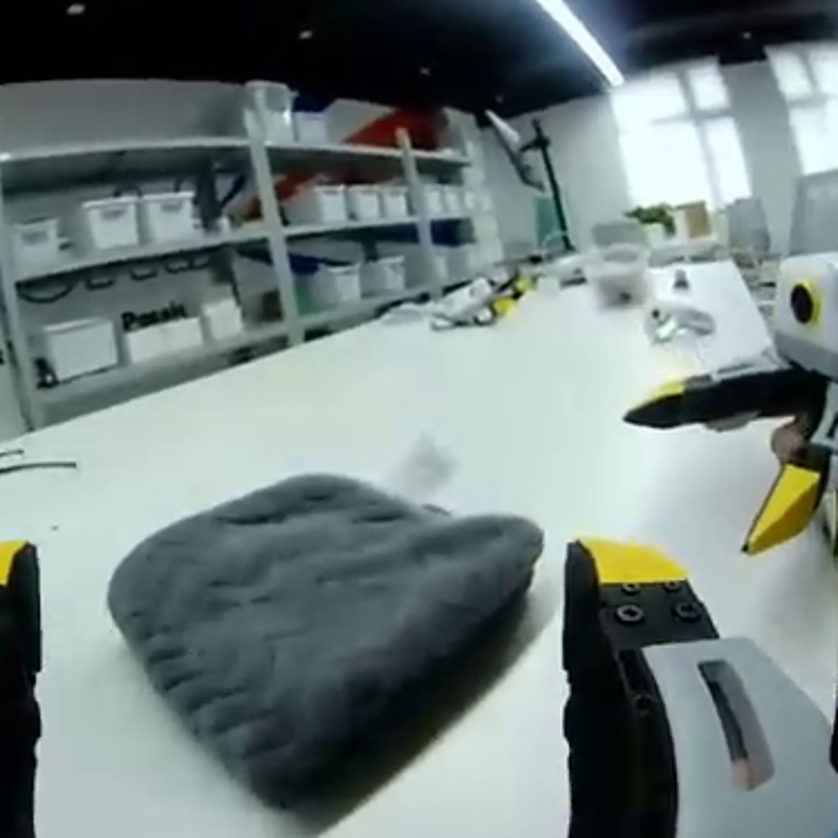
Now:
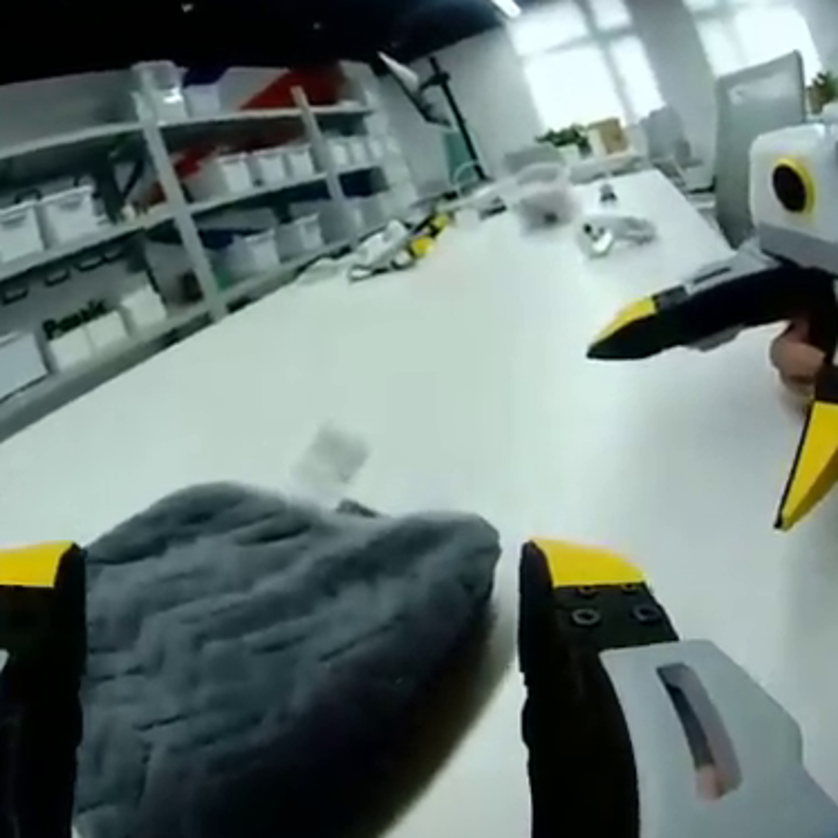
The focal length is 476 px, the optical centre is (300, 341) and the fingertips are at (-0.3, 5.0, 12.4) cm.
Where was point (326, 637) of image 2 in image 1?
[410, 594]
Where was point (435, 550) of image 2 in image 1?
[497, 537]
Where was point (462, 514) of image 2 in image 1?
[517, 516]
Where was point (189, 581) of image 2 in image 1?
[308, 541]
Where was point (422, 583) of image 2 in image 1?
[485, 560]
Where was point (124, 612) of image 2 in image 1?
[248, 561]
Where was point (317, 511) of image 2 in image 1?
[410, 505]
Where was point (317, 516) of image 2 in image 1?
[410, 508]
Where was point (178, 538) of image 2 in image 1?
[296, 511]
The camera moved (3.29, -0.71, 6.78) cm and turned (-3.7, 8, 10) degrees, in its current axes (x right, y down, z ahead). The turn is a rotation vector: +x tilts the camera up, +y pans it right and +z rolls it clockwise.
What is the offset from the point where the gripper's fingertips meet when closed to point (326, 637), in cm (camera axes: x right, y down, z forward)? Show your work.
Match in image 1: (410, 594)
Lens distortion: too large to triangulate
Estimated depth: about 13.0 cm
Right of the camera: about 0.8 cm
Down from the camera: about 9.4 cm
Offset = (right, down, depth) - fingertips = (0.8, 9.4, 13.0) - (-0.3, 5.0, 12.4) = (1.1, 4.4, 0.6) cm
Would the fingertips close on that exact spot? no
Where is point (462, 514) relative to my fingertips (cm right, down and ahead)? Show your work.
Match in image 1: (517, 516)
Lens distortion: too large to triangulate
Estimated depth: about 16.6 cm
Right of the camera: about 6.2 cm
Down from the camera: about 6.6 cm
Offset = (right, down, depth) - fingertips = (6.2, 6.6, 16.6) - (-0.3, 5.0, 12.4) = (6.5, 1.6, 4.2) cm
Would the fingertips close on that exact spot? no
